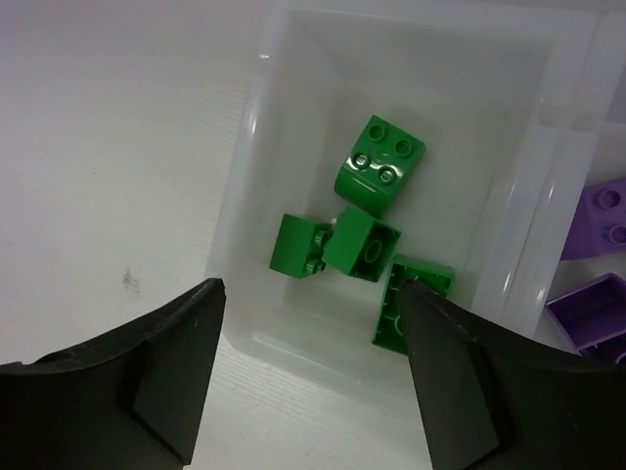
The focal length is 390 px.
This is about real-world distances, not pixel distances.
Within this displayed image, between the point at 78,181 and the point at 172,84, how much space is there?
112 mm

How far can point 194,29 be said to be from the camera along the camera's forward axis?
26.1 cm

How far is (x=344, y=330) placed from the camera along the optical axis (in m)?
0.232

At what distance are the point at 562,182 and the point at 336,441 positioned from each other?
0.194 meters

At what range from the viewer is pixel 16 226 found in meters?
0.328

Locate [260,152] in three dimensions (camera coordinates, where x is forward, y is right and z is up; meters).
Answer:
(0.166, -0.021, 0.035)

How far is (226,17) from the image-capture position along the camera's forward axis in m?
0.253

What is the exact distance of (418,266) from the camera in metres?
0.186

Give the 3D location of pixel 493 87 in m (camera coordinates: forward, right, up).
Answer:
(0.161, 0.077, 0.061)

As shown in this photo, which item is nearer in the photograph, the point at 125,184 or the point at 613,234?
the point at 613,234

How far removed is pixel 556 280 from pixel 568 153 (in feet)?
0.291

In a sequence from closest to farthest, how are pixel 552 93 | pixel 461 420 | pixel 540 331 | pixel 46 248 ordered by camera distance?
pixel 461 420 < pixel 552 93 < pixel 540 331 < pixel 46 248

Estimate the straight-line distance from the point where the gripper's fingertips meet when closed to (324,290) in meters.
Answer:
0.087

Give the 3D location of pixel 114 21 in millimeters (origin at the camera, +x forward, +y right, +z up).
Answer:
(284, -145, 159)

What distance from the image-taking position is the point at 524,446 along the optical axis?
6.3cm

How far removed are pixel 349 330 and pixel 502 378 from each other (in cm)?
16.7

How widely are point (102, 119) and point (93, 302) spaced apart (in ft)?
0.464

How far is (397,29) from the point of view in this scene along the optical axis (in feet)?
0.471

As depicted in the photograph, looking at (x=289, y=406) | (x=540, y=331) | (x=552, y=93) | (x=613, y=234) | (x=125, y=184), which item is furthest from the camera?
(x=125, y=184)

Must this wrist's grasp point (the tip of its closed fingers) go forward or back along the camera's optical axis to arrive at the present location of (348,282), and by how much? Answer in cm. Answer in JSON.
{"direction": "forward", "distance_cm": 8.0}

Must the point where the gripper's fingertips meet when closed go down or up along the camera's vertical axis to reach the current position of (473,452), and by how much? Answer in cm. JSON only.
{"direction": "down", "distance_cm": 2.5}

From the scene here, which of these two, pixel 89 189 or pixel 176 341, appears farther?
pixel 89 189

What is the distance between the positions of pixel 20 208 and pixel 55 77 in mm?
114

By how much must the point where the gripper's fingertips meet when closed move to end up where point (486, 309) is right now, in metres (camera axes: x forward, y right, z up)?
(-0.014, 0.062, -0.006)

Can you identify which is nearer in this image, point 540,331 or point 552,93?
point 552,93

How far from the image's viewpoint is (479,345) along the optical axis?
8.1 centimetres

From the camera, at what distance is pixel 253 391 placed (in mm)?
255
